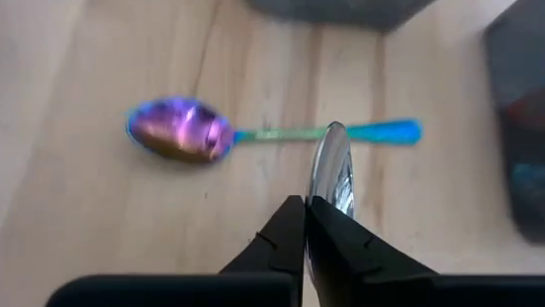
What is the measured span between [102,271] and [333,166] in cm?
11.4

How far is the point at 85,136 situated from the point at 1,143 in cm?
3.5

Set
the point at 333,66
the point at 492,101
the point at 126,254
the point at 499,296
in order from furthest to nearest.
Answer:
the point at 492,101, the point at 333,66, the point at 126,254, the point at 499,296

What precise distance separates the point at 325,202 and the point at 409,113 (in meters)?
0.15

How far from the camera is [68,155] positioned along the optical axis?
0.15 metres

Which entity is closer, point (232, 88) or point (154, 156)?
point (154, 156)

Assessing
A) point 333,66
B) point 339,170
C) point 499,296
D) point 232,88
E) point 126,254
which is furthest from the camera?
point 333,66

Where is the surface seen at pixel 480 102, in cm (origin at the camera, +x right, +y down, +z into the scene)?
(15.5, -3.8, 23.6)

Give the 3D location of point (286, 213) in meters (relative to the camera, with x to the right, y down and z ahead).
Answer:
(0.004, 0.017, 0.089)

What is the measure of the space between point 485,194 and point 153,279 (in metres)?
0.24

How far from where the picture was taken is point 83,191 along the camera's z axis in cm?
15.0

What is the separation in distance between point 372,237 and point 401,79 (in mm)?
176

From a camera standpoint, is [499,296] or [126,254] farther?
[126,254]

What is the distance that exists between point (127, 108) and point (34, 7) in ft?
0.23

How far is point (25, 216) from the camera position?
141 mm

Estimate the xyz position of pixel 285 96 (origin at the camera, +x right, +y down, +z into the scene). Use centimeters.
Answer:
(0.8, -3.4, 19.2)

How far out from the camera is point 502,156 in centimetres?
22.8

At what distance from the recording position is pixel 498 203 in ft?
0.71

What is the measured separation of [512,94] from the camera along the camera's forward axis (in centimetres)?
23.0

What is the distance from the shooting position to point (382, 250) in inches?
2.65

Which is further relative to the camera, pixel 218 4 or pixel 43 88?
pixel 218 4

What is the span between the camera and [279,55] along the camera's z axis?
0.20m

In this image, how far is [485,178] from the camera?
22.0 cm
